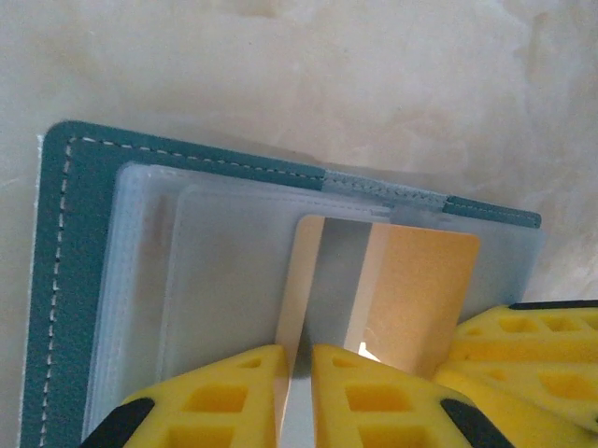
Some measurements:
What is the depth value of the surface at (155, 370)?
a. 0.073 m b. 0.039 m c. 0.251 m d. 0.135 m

a. 0.073 m

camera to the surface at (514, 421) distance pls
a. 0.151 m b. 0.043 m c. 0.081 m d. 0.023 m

c. 0.081 m

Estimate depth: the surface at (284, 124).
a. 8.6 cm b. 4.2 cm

a. 8.6 cm

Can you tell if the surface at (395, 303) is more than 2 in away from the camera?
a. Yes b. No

a. Yes

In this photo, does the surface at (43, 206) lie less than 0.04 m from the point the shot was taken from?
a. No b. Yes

a. No

